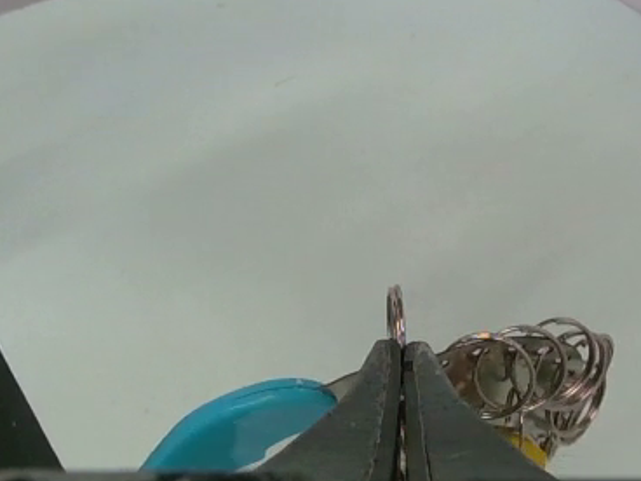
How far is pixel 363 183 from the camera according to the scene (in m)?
0.57

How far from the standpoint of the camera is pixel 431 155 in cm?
59.2

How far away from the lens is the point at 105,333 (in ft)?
1.60

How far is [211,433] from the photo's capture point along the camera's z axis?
17.0 centimetres

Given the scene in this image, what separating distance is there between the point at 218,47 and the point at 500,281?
1.210 ft

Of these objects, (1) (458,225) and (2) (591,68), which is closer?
(1) (458,225)

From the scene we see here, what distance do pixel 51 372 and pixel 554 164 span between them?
1.401 feet

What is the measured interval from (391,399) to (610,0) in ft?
2.55

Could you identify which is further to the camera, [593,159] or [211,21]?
[211,21]

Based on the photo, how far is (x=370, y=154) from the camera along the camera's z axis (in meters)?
0.59

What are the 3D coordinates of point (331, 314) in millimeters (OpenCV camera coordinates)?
(9, 53, 490)

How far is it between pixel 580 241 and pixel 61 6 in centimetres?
56.4

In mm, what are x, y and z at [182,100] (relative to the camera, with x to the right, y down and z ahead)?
(-122, -125, 640)

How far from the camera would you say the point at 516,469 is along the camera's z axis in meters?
0.07

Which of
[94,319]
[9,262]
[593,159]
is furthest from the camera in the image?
[593,159]

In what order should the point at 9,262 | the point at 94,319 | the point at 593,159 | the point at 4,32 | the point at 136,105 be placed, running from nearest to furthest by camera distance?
the point at 94,319 → the point at 9,262 → the point at 593,159 → the point at 136,105 → the point at 4,32

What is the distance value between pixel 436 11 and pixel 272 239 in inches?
13.86

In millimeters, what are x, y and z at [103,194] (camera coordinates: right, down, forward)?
(-170, -36, 569)

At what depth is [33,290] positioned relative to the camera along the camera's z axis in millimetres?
514

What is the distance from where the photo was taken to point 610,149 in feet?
1.95

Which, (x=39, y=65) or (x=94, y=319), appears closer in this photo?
(x=94, y=319)

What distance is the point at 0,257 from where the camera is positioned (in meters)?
0.53
